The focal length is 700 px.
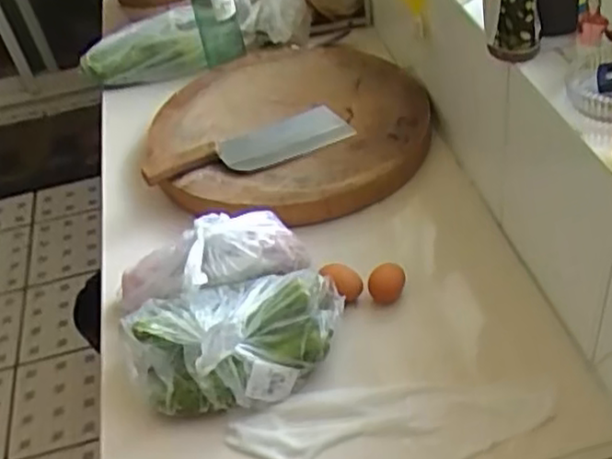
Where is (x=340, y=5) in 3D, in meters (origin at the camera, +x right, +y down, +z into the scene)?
(0.076, -0.474, 1.529)

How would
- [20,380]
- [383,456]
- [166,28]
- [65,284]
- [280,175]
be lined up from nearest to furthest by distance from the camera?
1. [383,456]
2. [280,175]
3. [166,28]
4. [20,380]
5. [65,284]

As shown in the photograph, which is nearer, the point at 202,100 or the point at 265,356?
the point at 265,356

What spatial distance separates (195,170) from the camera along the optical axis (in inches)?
41.99

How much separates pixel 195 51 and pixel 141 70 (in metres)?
0.112

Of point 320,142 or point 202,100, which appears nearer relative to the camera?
point 320,142

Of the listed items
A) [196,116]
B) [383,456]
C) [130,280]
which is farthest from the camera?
[196,116]

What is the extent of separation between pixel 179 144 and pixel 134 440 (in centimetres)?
50.2

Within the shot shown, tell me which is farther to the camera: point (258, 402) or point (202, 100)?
point (202, 100)

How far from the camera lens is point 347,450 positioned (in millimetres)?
681

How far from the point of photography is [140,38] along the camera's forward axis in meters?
1.399

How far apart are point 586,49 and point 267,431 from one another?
0.517 metres

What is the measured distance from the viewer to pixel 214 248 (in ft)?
2.773

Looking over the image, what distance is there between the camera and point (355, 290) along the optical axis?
837 millimetres

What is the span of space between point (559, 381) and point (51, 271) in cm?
213.3

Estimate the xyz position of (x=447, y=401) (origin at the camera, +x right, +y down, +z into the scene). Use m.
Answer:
(0.146, 0.178, 0.699)

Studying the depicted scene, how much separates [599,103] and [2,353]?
1926 mm

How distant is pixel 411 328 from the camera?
81.8 cm

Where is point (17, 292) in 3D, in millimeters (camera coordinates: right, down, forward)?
(-936, 214, 2403)

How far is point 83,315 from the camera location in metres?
1.680

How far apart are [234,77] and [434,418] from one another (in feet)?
2.699

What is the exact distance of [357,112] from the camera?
1127 mm

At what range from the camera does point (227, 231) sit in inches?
33.39
